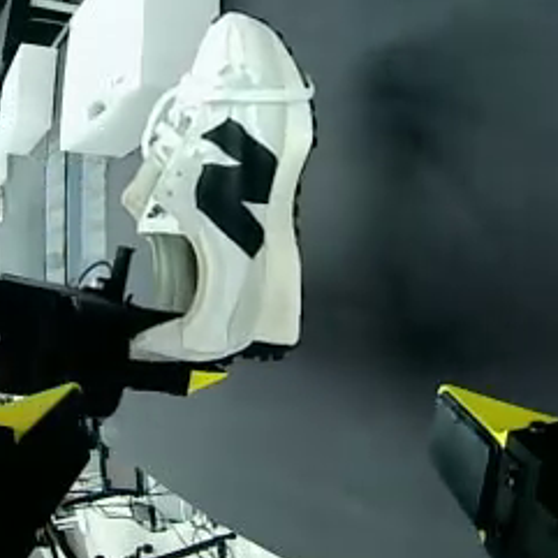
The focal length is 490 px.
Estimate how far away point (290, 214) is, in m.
0.371
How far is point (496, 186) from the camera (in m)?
0.387
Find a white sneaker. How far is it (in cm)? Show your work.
Position in the image: (230, 135)
Edges: (131, 183), (295, 194)
Apparent size = sqrt((295 - 131)^2 + (194 - 183)^2) = 164 px
True size ≈ 12.5 cm
Distance = focal length * true size / apparent size = 490 * 12.5 / 164 = 37.3 cm
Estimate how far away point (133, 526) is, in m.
2.750
